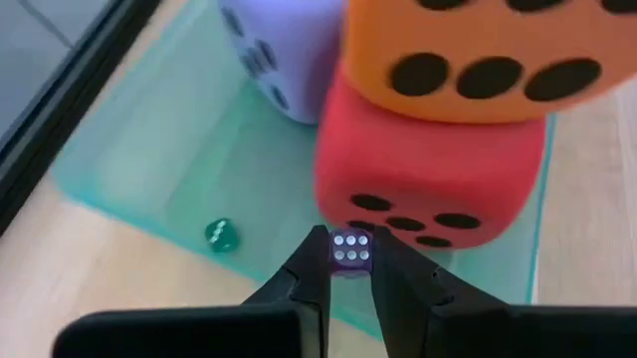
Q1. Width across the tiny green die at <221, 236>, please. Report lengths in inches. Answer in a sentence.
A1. My estimate is 0.7 inches.

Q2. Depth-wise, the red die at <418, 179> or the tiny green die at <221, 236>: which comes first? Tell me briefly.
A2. The red die, it seems.

